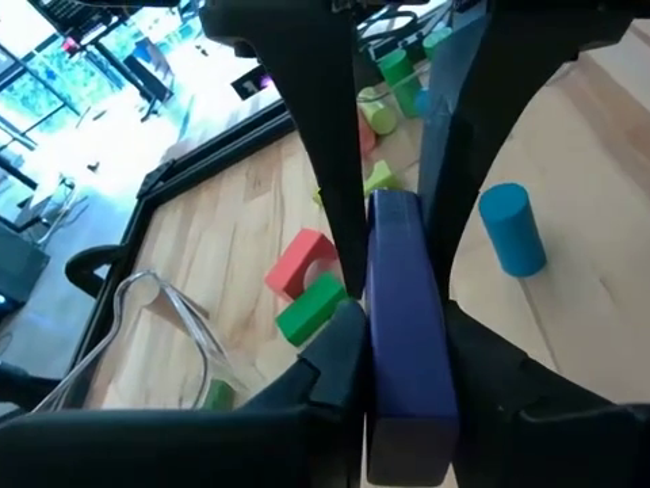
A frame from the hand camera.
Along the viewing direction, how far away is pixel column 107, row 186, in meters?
3.731 m
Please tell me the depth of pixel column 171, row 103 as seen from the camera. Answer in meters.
4.147 m
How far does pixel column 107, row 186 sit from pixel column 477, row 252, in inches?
155.0 in
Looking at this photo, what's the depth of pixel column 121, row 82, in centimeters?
392.8 cm
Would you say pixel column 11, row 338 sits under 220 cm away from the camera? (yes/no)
No
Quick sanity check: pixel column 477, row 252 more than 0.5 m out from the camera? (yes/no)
No
